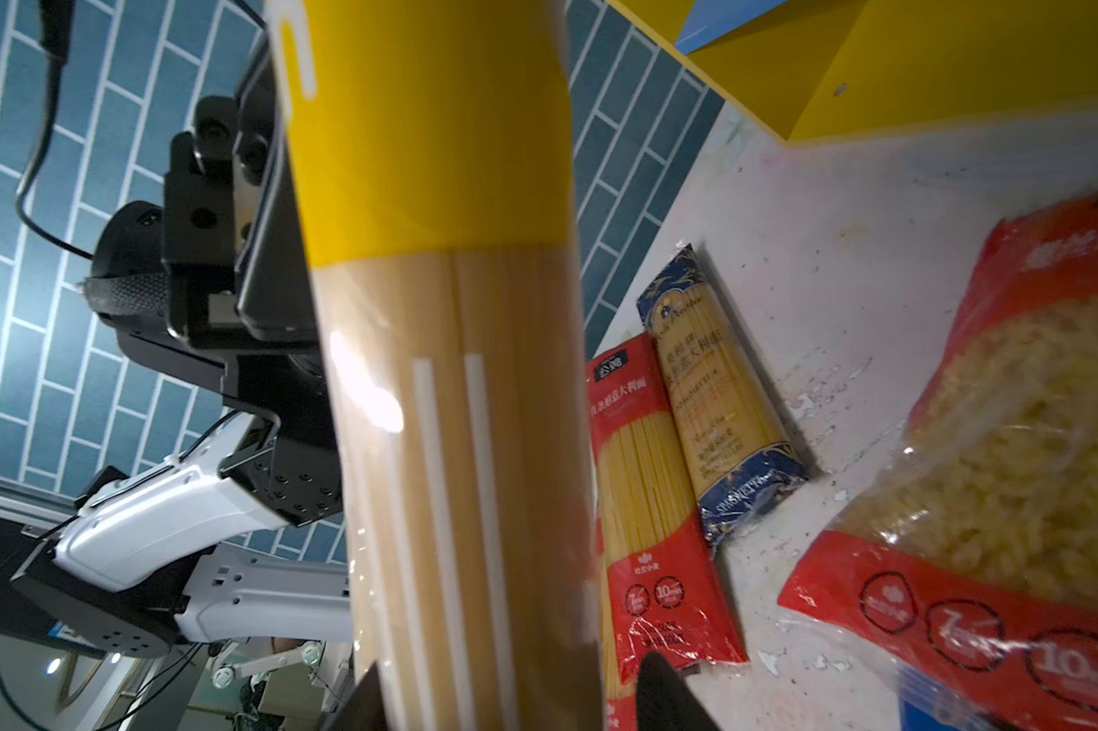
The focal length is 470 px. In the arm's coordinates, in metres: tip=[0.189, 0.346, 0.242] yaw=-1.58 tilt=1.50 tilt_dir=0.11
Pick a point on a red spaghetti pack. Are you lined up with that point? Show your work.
Red spaghetti pack: at (992, 562)
Spot straight below the gripper: below the picture
Error right in the picture ~ 0.052 m
Error up in the picture ~ 0.052 m
Picture right, in the arm's axes = (cos(yaw), sin(yaw)) = (cos(-1.58), sin(-1.58)) = (-0.009, -1.000)
Picture up, in the arm's axes = (-sin(yaw), cos(yaw)) = (1.000, -0.009)
Move = error right * picture right + error up * picture up = 0.052 * (-0.009, -1.000) + 0.052 * (1.000, -0.009) = (0.052, -0.052) m
Goal = tip + move = (0.189, 0.346) + (0.052, -0.052) = (0.241, 0.294) m
Length of the move = sqrt(0.052**2 + (-0.052)**2) = 0.074 m
Lined up (within 0.02 m)? 0.074 >= 0.02, so no
